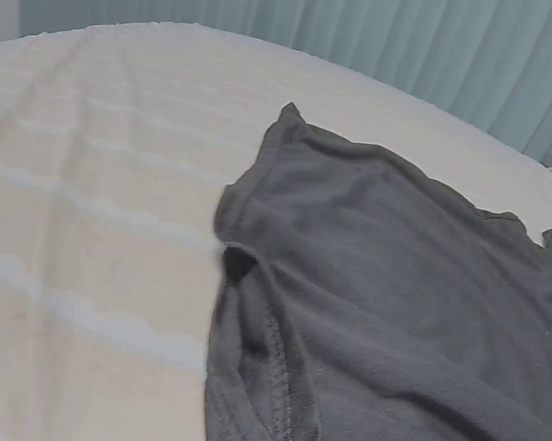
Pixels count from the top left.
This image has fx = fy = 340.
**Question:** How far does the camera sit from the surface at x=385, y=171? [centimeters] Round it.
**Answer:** About 34 centimeters.

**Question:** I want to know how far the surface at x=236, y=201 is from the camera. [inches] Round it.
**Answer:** 9 inches.

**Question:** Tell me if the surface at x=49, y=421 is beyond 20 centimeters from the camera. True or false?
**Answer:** False

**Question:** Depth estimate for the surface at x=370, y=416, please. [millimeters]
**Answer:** Estimated at 124 millimeters.

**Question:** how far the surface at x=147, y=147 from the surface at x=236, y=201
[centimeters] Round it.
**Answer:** Straight line: 11 centimeters.

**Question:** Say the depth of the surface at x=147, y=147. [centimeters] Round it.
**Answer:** Roughly 27 centimeters from the viewpoint.

